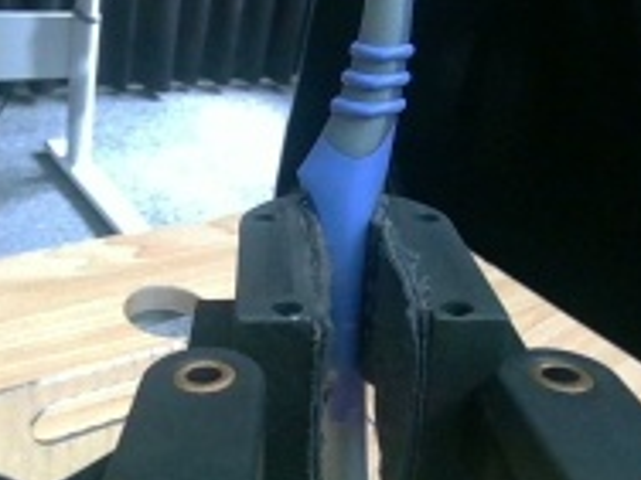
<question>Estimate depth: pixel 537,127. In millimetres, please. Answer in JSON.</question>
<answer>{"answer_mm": 1428}</answer>
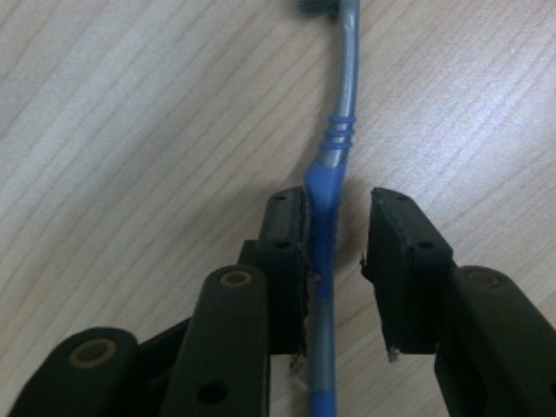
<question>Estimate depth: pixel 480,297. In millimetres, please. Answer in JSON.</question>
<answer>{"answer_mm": 63}</answer>
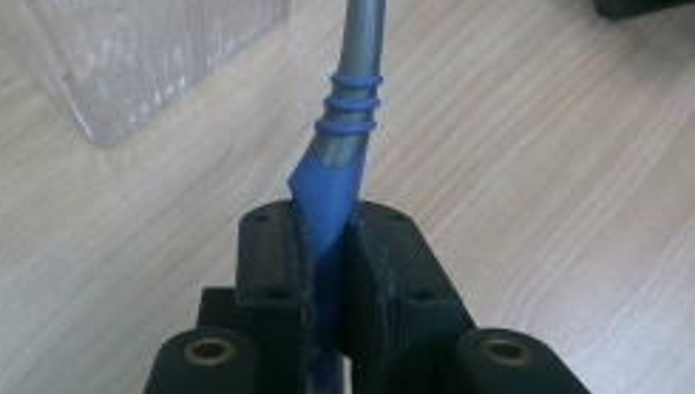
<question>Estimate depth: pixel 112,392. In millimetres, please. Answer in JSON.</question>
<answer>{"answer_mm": 191}</answer>
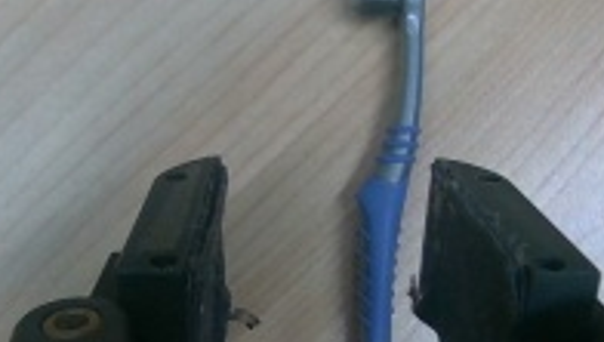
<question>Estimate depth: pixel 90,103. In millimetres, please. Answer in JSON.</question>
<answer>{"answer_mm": 160}</answer>
